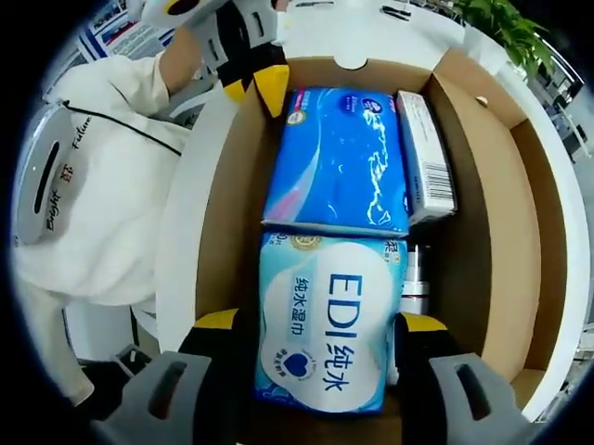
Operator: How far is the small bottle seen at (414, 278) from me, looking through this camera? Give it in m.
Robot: 0.130 m.
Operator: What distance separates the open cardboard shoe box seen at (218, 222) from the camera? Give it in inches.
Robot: 4.0 in.
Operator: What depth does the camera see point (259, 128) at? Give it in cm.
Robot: 13.9 cm.
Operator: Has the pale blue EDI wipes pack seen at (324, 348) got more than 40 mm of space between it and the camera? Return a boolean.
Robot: True
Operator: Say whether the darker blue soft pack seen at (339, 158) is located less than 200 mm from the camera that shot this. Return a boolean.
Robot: True
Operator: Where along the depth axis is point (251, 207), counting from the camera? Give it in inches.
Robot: 5.5 in.
